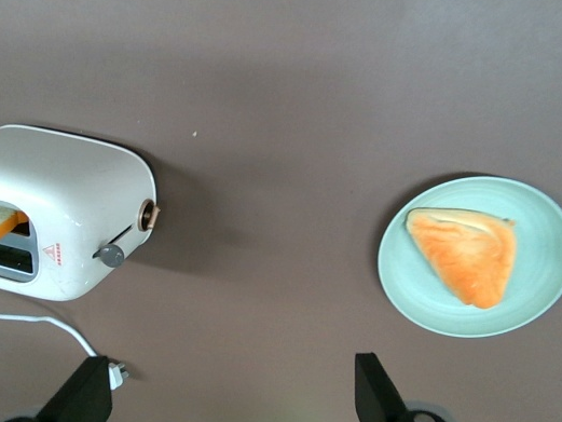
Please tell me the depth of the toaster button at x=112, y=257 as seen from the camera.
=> 15.3 inches
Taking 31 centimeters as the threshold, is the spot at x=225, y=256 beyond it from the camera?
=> Yes
